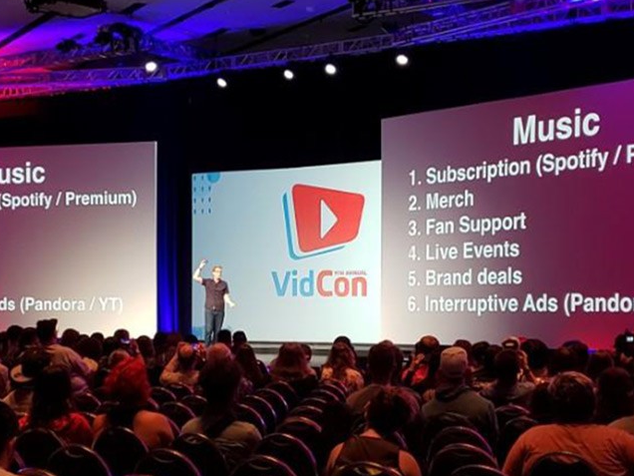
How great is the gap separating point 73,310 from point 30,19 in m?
4.98

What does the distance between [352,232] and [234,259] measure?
7.83 feet

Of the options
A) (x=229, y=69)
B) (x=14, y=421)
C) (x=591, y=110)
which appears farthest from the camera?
(x=229, y=69)

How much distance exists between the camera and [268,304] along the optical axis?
17549 millimetres

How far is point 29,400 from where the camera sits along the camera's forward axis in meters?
6.54

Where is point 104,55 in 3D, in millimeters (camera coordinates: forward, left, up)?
(16079, 3340, 2863)

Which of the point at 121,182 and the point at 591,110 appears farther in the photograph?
the point at 121,182

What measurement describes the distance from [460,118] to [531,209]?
177cm

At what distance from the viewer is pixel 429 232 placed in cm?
1484

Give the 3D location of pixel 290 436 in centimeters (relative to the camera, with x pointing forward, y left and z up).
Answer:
(503, 13, -96)

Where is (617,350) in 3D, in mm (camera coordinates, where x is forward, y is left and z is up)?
(9673, -2780, -1042)

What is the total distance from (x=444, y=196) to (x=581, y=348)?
6.56 meters

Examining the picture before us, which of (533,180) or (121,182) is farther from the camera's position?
(121,182)

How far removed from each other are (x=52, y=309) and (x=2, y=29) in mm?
4797

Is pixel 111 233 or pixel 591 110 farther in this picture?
pixel 111 233

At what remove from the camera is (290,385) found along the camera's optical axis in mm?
7984

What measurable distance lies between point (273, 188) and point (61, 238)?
12.4 feet

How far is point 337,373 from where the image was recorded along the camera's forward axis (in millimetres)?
8621

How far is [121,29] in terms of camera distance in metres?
16.0

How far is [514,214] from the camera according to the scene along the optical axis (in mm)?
13751

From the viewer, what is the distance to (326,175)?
17.0 metres

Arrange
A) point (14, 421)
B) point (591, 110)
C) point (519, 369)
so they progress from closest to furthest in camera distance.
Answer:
1. point (14, 421)
2. point (519, 369)
3. point (591, 110)

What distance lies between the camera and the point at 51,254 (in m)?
17.7
